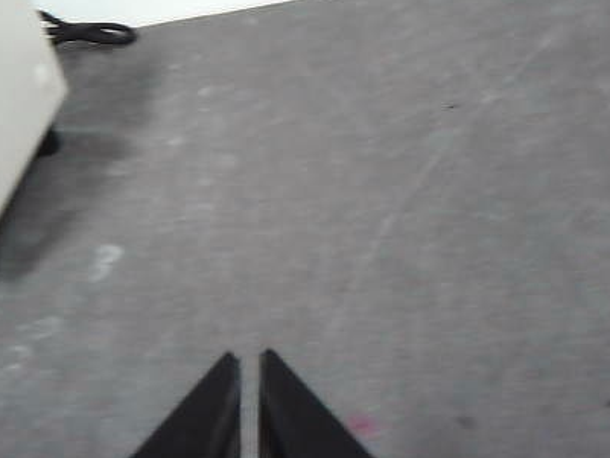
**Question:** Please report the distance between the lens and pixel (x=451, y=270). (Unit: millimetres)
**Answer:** 323 mm

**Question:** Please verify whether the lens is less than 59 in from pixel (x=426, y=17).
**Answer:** yes

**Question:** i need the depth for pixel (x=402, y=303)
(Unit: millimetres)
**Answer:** 309 mm

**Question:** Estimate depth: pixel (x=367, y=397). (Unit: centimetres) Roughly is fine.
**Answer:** 27 cm

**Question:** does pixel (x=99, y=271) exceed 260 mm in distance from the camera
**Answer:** yes

